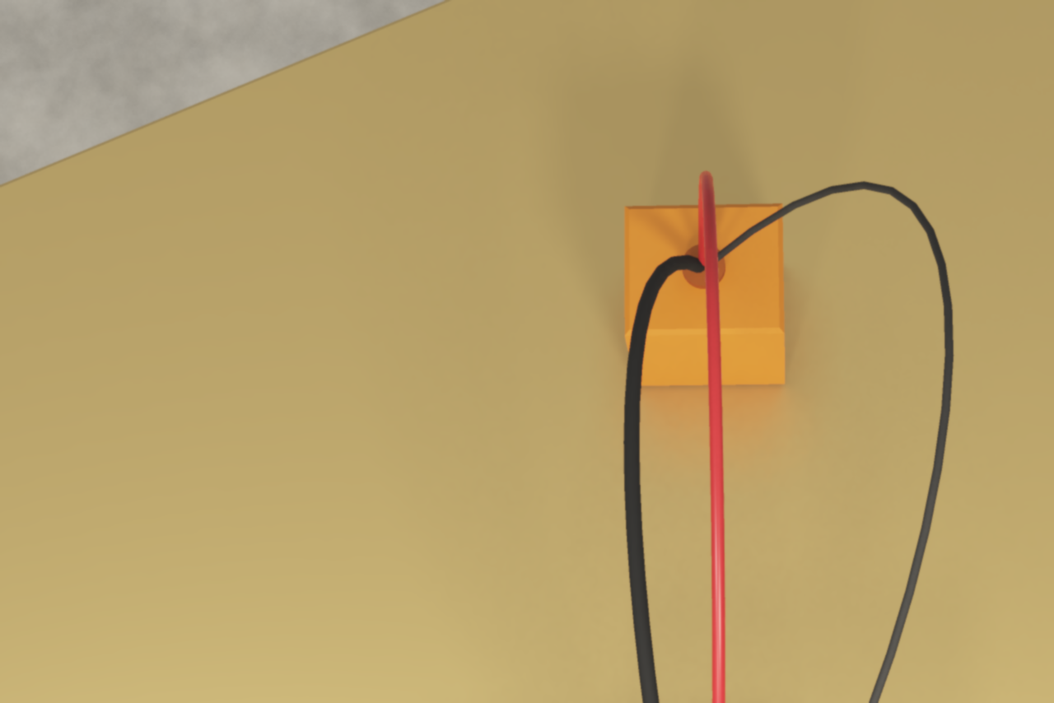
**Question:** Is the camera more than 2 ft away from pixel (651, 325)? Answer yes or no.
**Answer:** Yes

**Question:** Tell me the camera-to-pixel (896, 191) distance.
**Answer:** About 3.6 ft

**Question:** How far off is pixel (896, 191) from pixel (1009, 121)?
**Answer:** About 0.8 ft

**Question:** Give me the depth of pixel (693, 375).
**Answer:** About 4.2 ft

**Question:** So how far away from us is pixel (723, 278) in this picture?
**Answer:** About 4.0 ft

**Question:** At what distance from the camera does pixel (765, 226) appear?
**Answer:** About 3.9 ft

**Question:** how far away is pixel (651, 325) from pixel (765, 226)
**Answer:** About 0.2 ft

